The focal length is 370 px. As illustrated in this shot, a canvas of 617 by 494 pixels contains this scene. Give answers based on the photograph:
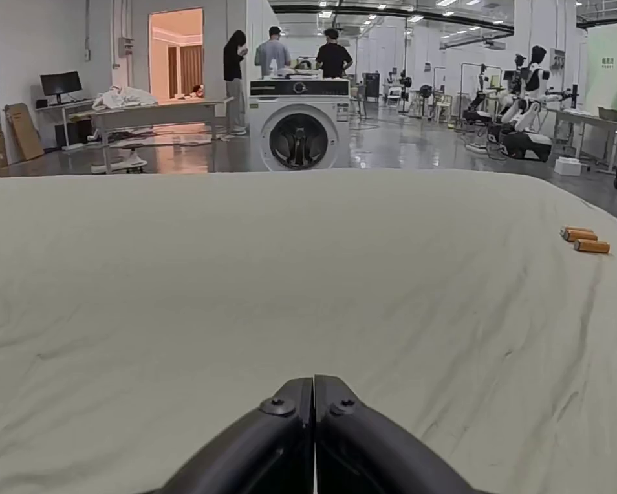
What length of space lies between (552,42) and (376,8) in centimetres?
372.5

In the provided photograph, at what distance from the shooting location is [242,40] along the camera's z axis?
5.07 m

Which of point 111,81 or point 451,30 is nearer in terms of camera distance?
point 111,81

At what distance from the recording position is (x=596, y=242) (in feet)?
1.80

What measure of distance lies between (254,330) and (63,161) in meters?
5.25

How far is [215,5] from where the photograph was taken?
5.76m

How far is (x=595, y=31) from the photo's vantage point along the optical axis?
366.6cm

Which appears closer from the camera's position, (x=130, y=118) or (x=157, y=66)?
(x=130, y=118)

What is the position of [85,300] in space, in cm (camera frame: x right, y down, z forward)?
(-29.3, 7.5, 42.7)

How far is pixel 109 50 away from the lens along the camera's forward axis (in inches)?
212.03

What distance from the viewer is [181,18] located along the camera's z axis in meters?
6.13

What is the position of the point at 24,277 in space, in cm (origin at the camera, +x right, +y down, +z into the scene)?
(-44.6, 5.6, 46.7)

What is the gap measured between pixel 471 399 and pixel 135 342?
34.0 cm

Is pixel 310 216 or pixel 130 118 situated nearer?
pixel 310 216

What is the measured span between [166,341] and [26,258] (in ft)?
1.24

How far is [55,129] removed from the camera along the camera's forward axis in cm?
505.7

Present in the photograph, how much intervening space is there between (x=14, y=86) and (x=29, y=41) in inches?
32.99

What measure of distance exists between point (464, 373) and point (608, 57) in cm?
584.6

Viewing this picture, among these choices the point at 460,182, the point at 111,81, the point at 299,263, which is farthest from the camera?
the point at 111,81

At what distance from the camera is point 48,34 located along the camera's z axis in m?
4.52

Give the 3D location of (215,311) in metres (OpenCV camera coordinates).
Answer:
(-0.109, 0.077, 0.422)

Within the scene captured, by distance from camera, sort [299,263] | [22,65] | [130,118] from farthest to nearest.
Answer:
[22,65]
[130,118]
[299,263]

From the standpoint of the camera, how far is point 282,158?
2212 millimetres
